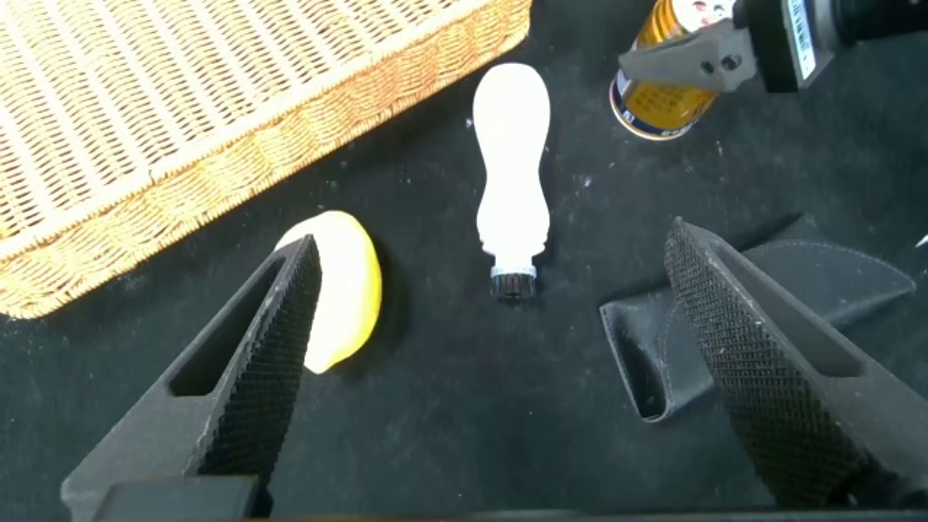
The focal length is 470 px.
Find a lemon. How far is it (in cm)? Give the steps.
Position in the image: (350, 287)
Endpoints: (317, 217), (352, 355)
Span in pixels = √((352 − 317)² + (355 − 217)²) = 142 px
True span ≈ 8.0 cm
Depth = focal length × true span / span in pixels = 470 × 8.0 / 142 = 26.5 cm
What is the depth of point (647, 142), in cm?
32.9
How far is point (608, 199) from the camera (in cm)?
31.7
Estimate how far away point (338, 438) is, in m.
0.270
